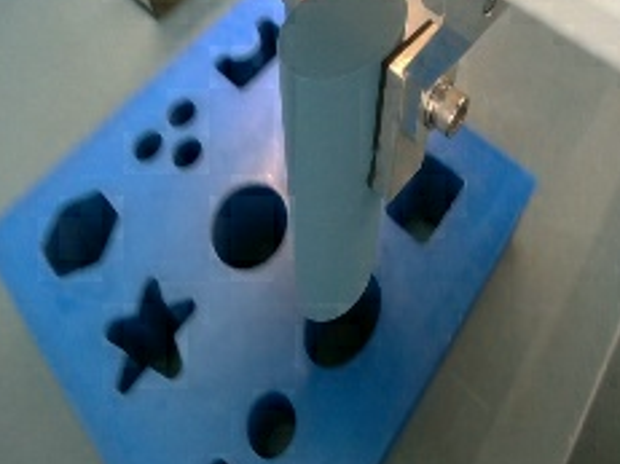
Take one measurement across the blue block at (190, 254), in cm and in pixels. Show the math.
Physical size: about 23.3 cm
Opposite edges: (62, 164), (408, 409)
Apparent size = sqrt((408 - 62)^2 + (409 - 164)^2) = 424 px
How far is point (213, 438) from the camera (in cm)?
19.1
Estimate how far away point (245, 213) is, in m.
0.26
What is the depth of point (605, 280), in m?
0.27
